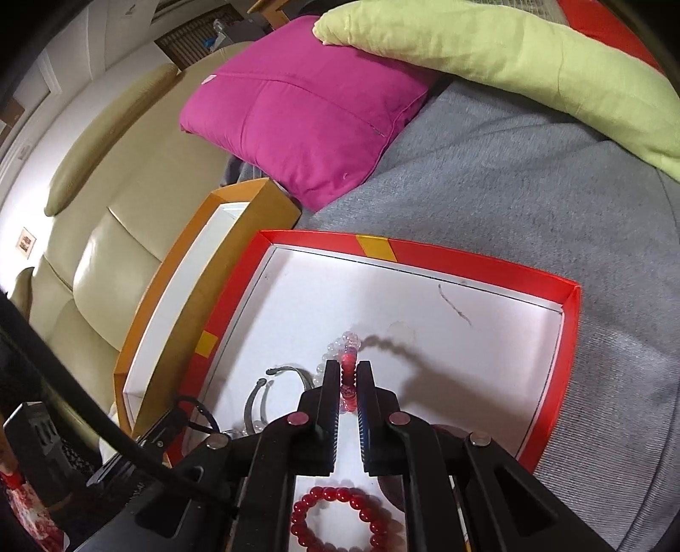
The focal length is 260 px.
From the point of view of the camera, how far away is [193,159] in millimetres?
379

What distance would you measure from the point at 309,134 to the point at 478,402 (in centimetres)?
28.7

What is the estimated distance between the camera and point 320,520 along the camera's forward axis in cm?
11.7

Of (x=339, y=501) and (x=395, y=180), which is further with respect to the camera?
(x=395, y=180)

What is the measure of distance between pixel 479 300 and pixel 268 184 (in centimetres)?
22.8

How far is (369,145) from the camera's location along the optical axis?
0.830ft

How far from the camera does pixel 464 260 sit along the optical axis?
127mm

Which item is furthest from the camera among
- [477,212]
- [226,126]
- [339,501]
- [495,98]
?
[226,126]

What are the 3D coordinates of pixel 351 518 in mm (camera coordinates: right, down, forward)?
(4, 125, 110)

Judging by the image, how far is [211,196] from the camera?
36.9 cm

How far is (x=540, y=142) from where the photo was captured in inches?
6.46

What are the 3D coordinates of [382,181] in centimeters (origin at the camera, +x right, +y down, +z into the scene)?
(3.4, -10.8, 22.2)

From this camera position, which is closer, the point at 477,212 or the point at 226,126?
the point at 477,212

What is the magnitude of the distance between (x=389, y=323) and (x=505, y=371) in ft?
0.249

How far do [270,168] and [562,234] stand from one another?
297 mm

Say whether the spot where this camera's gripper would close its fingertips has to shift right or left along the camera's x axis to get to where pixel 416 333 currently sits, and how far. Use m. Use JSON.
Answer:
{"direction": "right", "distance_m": 0.041}

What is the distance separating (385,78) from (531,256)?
26.6 cm

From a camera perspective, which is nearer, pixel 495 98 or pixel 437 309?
pixel 437 309

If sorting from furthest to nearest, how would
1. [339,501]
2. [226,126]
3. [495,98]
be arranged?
[226,126]
[495,98]
[339,501]

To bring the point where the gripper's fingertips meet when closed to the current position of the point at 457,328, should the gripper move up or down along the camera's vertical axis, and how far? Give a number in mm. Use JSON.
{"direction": "up", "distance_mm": 20}

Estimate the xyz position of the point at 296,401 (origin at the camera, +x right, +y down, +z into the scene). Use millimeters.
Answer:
(-34, 70, 168)

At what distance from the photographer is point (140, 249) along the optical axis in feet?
1.173

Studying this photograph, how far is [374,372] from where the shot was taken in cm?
15.0

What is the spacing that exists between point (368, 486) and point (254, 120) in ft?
1.230

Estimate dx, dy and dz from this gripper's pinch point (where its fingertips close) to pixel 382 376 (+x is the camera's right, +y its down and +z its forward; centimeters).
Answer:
(2.1, 0.8, 1.7)

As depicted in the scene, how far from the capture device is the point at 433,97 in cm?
25.1

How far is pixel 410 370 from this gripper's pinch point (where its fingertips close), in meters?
0.037
